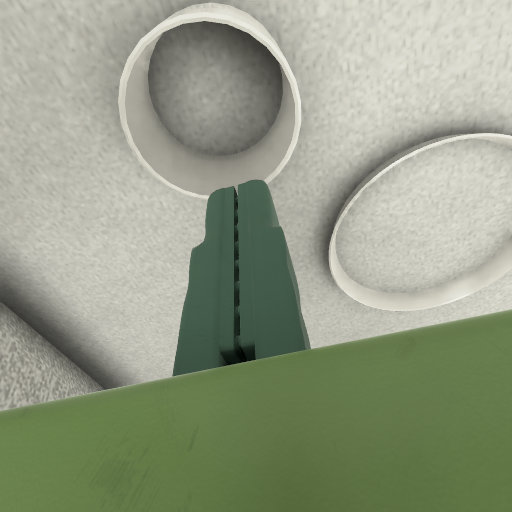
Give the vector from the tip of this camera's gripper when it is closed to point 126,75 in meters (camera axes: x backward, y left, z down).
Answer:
(-0.007, 0.053, -0.051)

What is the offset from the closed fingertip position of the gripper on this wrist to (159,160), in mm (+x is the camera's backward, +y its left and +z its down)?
(-49, 50, -25)

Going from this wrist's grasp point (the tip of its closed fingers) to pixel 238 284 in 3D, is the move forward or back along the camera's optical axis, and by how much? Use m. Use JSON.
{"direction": "back", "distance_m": 0.059}

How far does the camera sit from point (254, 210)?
104 mm

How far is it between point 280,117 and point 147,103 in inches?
3.23

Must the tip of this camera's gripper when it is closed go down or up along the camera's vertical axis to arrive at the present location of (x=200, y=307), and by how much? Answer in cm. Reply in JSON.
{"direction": "down", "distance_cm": 4.3}

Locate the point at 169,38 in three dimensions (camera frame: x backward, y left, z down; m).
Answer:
(-0.189, 0.049, -0.124)

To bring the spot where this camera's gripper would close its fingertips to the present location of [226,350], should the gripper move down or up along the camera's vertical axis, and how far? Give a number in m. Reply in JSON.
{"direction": "down", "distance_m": 0.050}

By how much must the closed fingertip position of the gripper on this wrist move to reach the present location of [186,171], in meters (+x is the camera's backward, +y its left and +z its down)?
(-0.063, 0.038, -0.022)

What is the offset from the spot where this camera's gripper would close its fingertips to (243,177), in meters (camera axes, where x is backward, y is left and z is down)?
(-0.062, 0.002, -0.018)

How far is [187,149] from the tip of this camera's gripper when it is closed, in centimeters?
10.4

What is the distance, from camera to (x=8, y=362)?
270 mm

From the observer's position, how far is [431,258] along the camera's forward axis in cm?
31.2

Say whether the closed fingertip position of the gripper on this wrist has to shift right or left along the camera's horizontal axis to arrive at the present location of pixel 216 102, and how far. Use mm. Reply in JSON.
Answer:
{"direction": "left", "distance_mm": 20}

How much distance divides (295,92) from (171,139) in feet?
0.321

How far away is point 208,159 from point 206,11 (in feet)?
0.320

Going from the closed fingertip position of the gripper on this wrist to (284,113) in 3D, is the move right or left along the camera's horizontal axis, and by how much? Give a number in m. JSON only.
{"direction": "right", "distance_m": 0.023}

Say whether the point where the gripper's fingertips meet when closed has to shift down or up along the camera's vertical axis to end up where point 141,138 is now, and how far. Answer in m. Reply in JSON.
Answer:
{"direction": "up", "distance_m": 0.034}

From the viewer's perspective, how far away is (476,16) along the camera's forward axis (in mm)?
190

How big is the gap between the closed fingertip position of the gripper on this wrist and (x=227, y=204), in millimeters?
33
